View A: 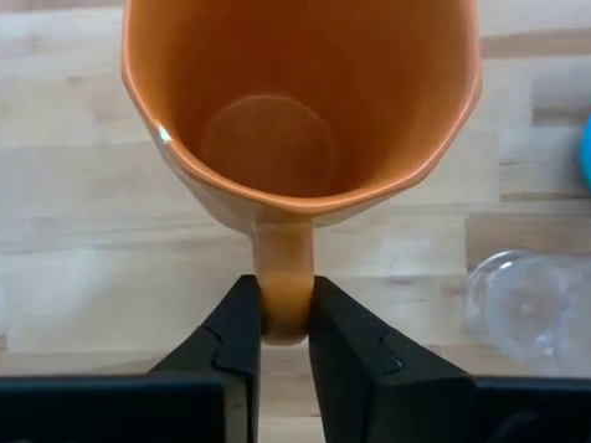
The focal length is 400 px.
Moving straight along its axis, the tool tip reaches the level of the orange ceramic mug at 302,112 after 5 cm.
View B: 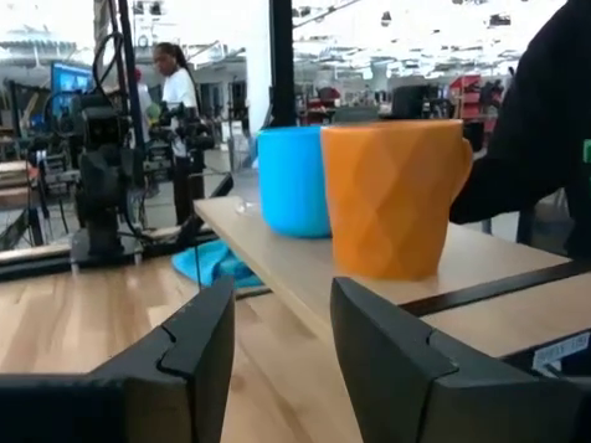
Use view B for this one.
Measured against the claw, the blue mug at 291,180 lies right.
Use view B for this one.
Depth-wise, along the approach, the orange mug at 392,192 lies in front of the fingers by 13 cm.
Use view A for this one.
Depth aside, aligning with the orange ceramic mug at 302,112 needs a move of 1 cm right and 4 cm up.
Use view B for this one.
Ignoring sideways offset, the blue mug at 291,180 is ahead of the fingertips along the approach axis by 23 cm.
